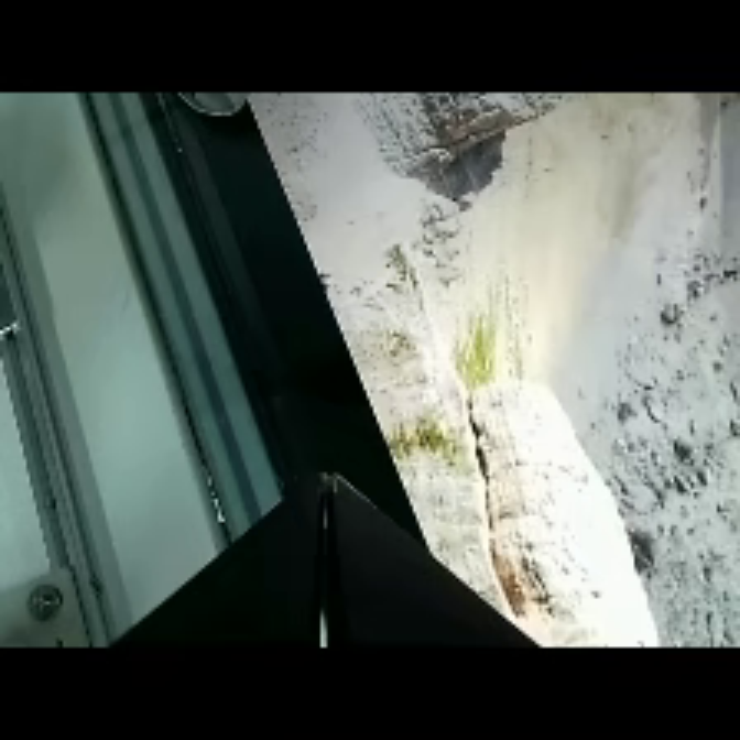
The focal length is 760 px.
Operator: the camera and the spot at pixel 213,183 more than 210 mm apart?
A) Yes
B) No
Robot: A
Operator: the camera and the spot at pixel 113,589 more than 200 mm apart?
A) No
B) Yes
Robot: B
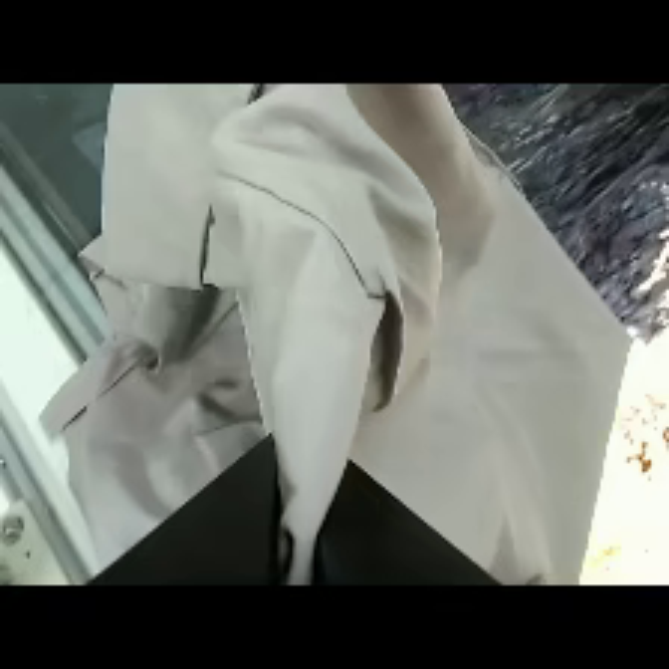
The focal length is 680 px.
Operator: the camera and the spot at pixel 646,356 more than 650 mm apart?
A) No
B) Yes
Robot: A
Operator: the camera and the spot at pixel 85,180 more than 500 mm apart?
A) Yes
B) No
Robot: A
